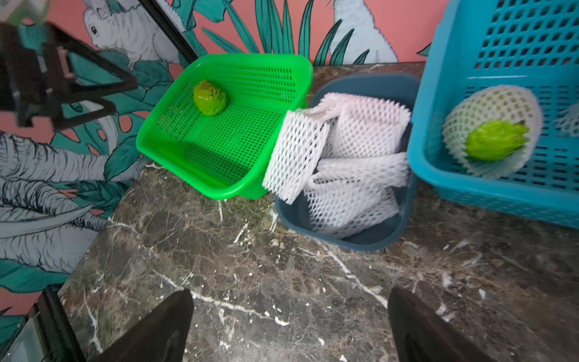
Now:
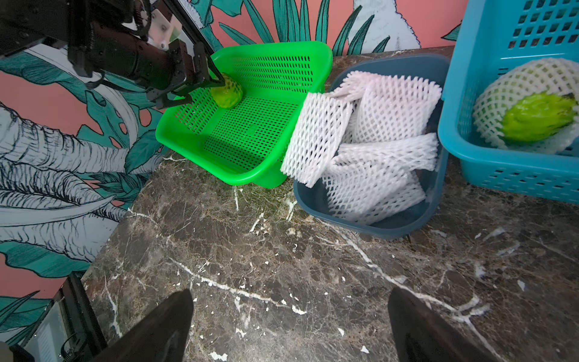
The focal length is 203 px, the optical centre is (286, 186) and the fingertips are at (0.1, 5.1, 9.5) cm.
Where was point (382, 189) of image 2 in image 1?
[358, 205]
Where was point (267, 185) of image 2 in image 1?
[251, 196]
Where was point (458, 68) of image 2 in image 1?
[427, 92]
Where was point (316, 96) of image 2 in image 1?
[295, 114]
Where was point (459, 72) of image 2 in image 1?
[427, 95]
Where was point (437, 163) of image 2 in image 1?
[409, 179]
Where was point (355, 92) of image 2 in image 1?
[332, 112]
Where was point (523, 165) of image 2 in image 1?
[477, 190]
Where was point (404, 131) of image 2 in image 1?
[379, 149]
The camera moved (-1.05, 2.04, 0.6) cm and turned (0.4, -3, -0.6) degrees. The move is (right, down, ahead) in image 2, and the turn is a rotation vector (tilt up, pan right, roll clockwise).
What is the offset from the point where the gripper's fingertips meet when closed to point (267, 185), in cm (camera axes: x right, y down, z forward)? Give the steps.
In image 1: (251, 196)
Lens distortion: small
With the camera's turn undone = (251, 196) rotated by (-0.4, 3, 0.6) degrees = (262, 197)
Disparity in y = 197 - 185 = 12 px
Pixels from centre = 197 - 186 = 11 px
Depth = (focal length × move down - pixels from centre × move ahead) / disparity = (203 × 2.04 - 11 × 0.6) / 12 = (414.12 - 6.6) / 12 = 407.52 / 12 = 34.0 cm
Right of the camera = (x - centre x) × depth / focal length = (267 - 286) × 34.0 / 203 = -3.2 cm
Down from the camera = (y - centre y) × depth / focal length = (185 - 186) × 34.0 / 203 = -0.2 cm
From the fingertips = (right, down, depth) - fingertips = (-3.2, -0.2, 34.0) - (0.1, 5.1, 9.5) = (-3.3, -5.3, 24.5) cm
Between the fingers? no
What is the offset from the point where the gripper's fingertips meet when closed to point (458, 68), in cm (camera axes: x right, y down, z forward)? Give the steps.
In image 1: (427, 92)
Lens distortion: small
With the camera's turn undone = (427, 92) rotated by (-0.4, 3, 0.6) degrees = (444, 92)
Disparity in y = 92 - 68 = 24 px
Pixels from centre = 92 - 186 = -94 px
Depth = (focal length × move down - pixels from centre × move ahead) / disparity = (203 × 2.04 - (-94) × 0.6) / 24 = (414.12 - (-56.4)) / 24 = 470.52 / 24 = 19.6 cm
Right of the camera ≈ 16.7 cm
Down from the camera ≈ -10.6 cm
From the fingertips = (right, down, depth) - fingertips = (16.7, -10.6, 19.6) - (0.1, 5.1, 9.5) = (16.6, -15.7, 10.1) cm
Between the fingers? no
